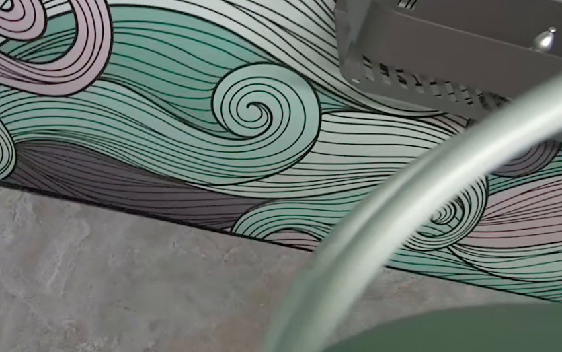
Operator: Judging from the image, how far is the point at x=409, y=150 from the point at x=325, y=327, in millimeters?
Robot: ~556 millimeters.
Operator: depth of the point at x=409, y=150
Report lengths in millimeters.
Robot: ~603 millimeters.
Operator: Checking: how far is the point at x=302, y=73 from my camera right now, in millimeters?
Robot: ~534 millimeters.
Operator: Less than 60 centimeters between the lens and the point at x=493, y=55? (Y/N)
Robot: Y.
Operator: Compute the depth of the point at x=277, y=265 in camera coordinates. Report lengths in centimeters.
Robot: ~64.4 centimeters.
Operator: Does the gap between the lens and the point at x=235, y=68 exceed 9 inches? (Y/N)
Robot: Y.
